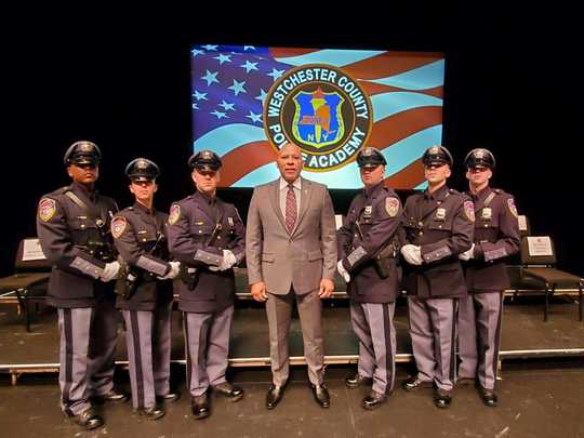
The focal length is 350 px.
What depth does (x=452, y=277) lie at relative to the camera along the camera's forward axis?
238cm

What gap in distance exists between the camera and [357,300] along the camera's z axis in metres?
2.49

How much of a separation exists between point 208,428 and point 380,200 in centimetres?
184

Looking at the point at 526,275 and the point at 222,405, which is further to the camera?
the point at 526,275

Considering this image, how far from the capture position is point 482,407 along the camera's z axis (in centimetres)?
233

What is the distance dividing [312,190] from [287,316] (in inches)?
34.9

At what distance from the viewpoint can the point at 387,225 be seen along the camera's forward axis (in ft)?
7.57

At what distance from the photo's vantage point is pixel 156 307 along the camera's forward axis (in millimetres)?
2464

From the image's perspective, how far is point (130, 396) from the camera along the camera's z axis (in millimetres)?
2707

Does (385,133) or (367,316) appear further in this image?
(385,133)

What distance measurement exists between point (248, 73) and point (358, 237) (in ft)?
11.0

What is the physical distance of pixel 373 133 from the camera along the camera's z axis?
15.9ft

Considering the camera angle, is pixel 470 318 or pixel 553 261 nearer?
pixel 470 318

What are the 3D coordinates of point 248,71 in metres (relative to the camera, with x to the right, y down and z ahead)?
(-0.57, -2.00, 4.87)

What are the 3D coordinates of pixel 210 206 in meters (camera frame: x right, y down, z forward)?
(-0.55, -0.09, 2.52)

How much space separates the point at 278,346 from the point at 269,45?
407cm

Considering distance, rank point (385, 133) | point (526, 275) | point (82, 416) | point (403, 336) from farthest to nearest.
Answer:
point (385, 133) → point (526, 275) → point (403, 336) → point (82, 416)

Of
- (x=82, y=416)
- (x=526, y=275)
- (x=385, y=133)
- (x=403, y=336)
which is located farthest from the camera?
(x=385, y=133)

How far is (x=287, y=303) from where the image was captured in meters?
2.42

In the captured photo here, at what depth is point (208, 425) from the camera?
2324 mm

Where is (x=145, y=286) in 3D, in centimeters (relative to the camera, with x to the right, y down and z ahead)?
(-93, 43, 240)

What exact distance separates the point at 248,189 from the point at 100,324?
9.90ft

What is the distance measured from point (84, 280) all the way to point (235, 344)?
4.42ft
